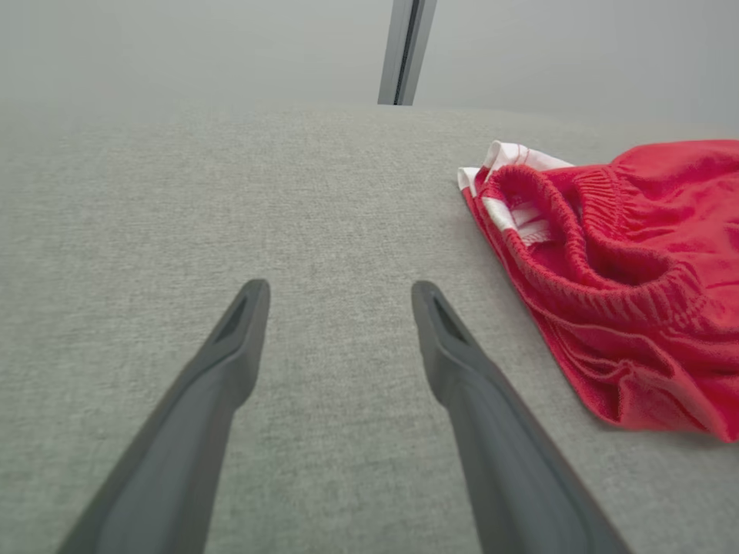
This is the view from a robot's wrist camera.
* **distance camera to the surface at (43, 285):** 13.7 cm
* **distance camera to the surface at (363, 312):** 14.9 cm
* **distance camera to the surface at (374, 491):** 10.9 cm
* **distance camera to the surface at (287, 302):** 14.7 cm
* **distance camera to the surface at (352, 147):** 24.3 cm
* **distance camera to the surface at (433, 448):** 11.9 cm
